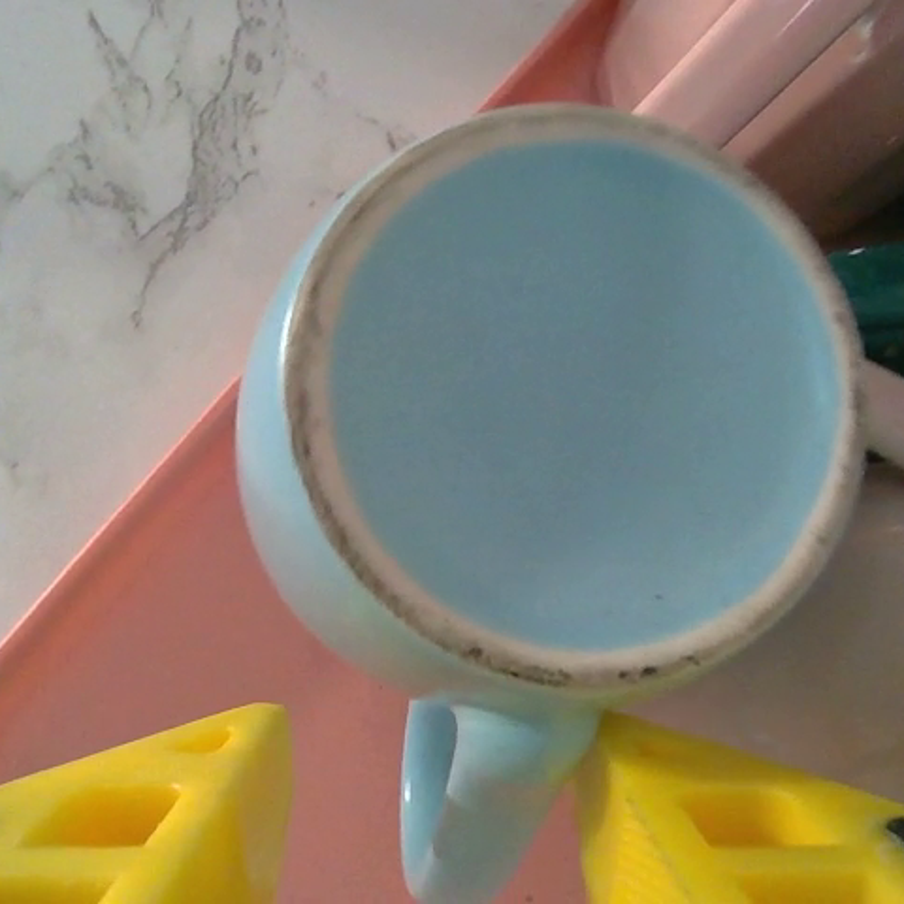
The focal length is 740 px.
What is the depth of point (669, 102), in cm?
12.2
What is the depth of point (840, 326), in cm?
7.4
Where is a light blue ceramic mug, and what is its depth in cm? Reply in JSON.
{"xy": [550, 456], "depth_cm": 6.9}
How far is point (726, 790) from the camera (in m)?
0.070
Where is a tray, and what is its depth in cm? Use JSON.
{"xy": [889, 688], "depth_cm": 8.9}
